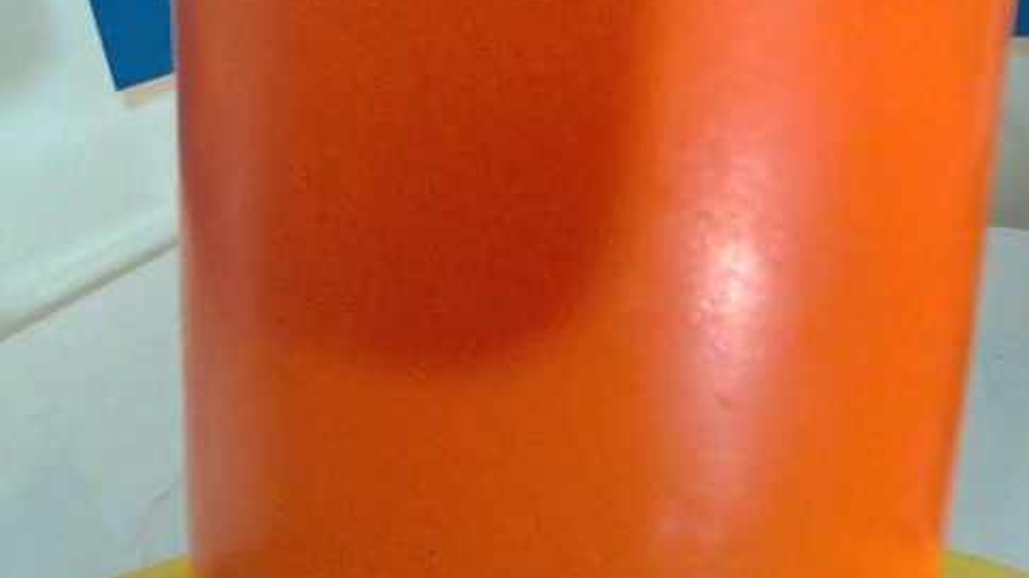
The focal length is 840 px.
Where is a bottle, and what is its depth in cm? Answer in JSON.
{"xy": [594, 60], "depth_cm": 4.7}
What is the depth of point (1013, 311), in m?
0.505
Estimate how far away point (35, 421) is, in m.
0.468
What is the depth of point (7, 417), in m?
0.474
